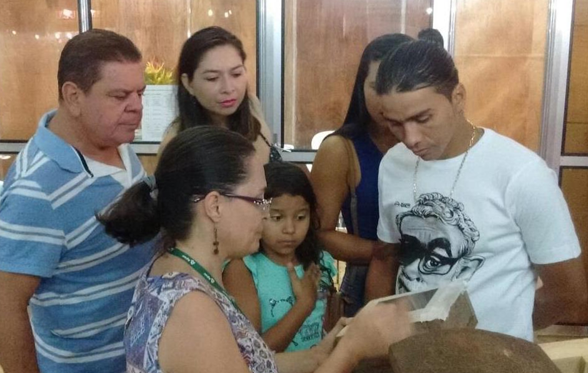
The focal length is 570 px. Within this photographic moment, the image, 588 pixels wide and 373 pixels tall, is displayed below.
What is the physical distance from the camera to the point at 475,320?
0.98 m

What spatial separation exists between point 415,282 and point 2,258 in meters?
0.87

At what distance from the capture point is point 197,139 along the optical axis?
1026mm

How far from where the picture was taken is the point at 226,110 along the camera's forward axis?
5.53ft

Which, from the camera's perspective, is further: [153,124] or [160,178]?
[153,124]

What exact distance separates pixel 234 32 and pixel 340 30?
2.16 ft

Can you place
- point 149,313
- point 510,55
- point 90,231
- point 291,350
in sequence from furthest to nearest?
point 510,55 → point 291,350 → point 90,231 → point 149,313

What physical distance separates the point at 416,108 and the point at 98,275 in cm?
78

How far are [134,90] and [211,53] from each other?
1.46 ft

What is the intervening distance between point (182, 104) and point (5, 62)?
2.74 meters

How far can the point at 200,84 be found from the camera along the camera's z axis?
1673 mm

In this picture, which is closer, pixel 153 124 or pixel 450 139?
pixel 450 139

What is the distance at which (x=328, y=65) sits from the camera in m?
3.49

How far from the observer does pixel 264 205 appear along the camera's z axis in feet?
3.53

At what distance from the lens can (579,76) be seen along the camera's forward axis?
3354 mm

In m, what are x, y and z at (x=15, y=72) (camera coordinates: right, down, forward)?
(-1.91, -0.78, 3.86)

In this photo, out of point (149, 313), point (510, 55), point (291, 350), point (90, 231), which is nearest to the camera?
point (149, 313)

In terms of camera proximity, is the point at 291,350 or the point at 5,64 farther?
the point at 5,64

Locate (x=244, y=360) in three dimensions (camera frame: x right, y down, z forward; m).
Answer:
(-0.08, 0.29, 0.92)

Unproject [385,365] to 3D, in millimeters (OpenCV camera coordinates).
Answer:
(164, 318, 1011)

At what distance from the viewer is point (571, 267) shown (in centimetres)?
114

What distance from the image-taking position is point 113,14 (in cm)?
367

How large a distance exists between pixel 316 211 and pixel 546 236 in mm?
688
